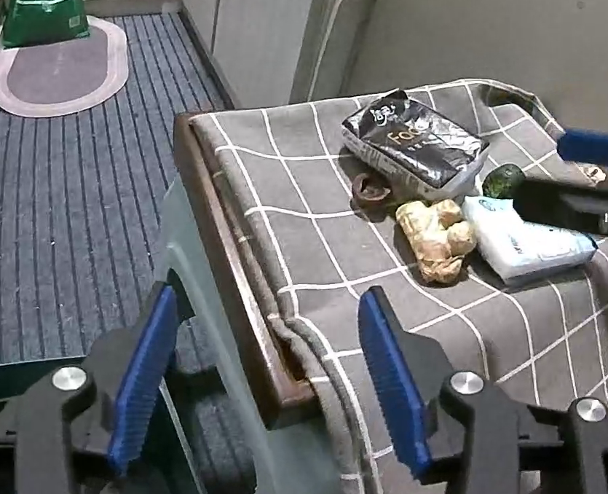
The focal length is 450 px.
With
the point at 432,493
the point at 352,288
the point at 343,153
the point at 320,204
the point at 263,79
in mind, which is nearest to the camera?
the point at 432,493

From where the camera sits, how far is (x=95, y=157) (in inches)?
32.28

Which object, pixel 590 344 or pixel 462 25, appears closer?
pixel 590 344

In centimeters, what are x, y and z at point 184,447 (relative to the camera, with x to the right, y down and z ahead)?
(-7.9, 14.2, 28.2)

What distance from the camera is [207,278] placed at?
0.803ft

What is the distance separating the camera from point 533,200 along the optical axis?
149 mm

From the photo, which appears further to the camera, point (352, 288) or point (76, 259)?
point (76, 259)

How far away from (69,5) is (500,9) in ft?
3.812

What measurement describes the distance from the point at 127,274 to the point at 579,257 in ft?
2.096

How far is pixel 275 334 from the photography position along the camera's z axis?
0.565 ft

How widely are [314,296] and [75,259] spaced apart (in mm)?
613

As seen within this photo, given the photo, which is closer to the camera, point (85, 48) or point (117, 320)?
point (117, 320)

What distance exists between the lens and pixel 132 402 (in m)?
0.081

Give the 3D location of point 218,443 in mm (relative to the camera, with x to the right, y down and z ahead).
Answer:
(-108, 268, 556)

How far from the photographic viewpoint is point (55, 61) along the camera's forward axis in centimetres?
99.6

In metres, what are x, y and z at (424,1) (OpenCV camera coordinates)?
(0.152, -0.287, 0.464)

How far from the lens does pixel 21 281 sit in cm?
61.5

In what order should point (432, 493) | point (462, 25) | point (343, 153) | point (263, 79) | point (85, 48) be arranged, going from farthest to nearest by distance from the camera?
point (85, 48), point (263, 79), point (462, 25), point (343, 153), point (432, 493)

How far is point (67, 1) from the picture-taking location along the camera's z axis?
99.0 cm

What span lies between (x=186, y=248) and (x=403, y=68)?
40.4cm

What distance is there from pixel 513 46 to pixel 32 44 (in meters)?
1.242

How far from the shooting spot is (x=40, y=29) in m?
0.995

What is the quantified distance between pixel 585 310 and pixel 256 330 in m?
0.182
